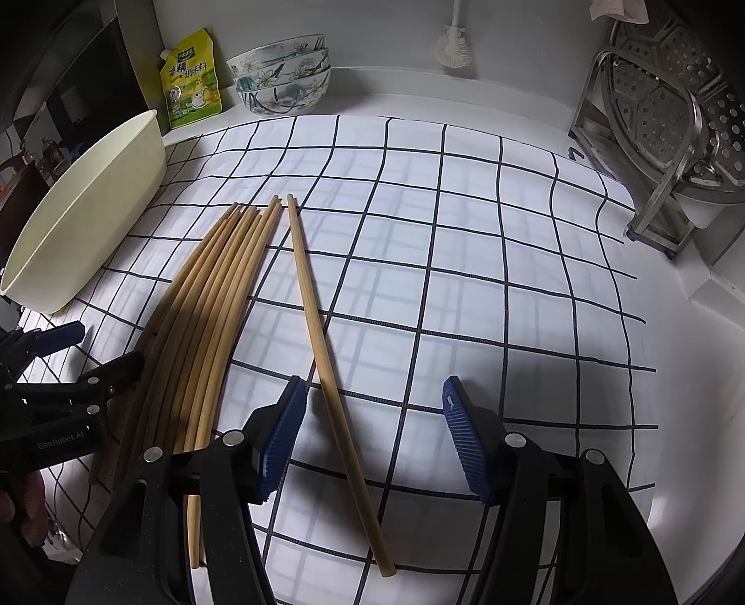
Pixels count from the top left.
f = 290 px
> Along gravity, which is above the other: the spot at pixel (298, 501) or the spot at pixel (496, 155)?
It's the spot at pixel (496, 155).
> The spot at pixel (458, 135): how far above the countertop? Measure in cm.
Its height is 3.0 cm.
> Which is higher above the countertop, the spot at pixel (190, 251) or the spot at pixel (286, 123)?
The spot at pixel (286, 123) is higher.
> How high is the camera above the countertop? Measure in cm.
The camera is at 13.2 cm.
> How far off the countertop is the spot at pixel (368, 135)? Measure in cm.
It's 1.9 cm up.
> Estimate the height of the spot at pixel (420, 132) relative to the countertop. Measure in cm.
Its height is 2.6 cm.
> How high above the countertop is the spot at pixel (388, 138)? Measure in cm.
Its height is 1.9 cm.
